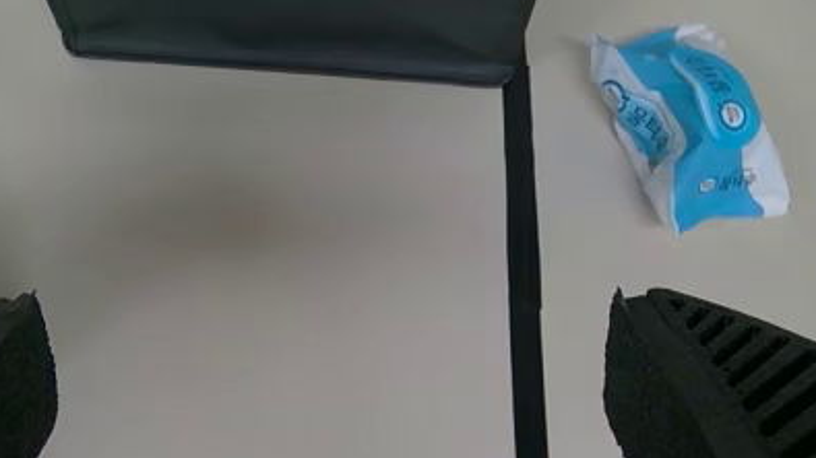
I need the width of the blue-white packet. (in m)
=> ~0.081 m
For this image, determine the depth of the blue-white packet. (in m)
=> ~0.464 m
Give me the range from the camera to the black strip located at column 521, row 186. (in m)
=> ~0.506 m
